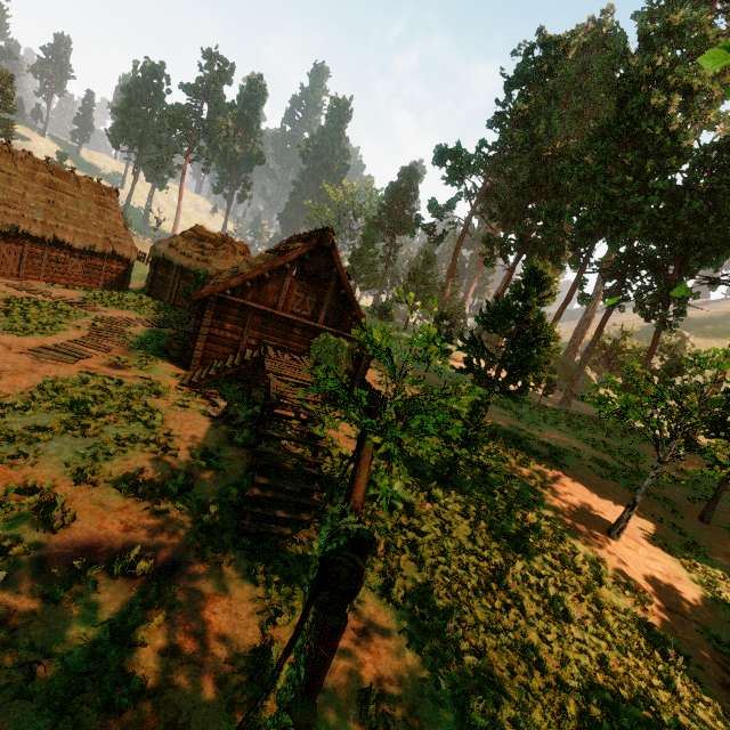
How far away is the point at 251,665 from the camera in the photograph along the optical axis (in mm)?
5355

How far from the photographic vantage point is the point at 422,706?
18.3 ft

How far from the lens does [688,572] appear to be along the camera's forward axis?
12.8m

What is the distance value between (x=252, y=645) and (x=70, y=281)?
31.1 m

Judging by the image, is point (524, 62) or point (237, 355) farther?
point (524, 62)

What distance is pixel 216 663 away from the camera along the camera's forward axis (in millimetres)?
5391

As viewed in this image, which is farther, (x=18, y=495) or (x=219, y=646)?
(x=18, y=495)

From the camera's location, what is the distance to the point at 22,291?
20.8 metres

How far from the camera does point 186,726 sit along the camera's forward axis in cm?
461

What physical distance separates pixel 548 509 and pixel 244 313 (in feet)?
48.2

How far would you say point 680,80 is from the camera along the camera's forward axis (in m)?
29.5

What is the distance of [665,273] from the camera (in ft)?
104

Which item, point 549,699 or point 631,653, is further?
point 631,653

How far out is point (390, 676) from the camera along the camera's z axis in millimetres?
5879

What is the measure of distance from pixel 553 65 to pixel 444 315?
31918mm

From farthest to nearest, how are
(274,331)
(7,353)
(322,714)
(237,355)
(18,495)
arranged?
(274,331) > (237,355) > (7,353) > (18,495) > (322,714)

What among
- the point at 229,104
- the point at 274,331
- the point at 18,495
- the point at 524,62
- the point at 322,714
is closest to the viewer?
the point at 322,714

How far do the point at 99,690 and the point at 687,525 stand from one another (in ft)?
69.4

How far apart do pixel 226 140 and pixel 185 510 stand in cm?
8237

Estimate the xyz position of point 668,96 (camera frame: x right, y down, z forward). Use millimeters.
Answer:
(25739, -22745, 30906)

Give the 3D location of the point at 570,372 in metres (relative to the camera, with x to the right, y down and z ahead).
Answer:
(25.31, 0.91, 44.88)

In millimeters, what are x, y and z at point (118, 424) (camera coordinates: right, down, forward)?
(-6771, 1642, 10008)

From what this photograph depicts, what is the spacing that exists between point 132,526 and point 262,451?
2862 millimetres
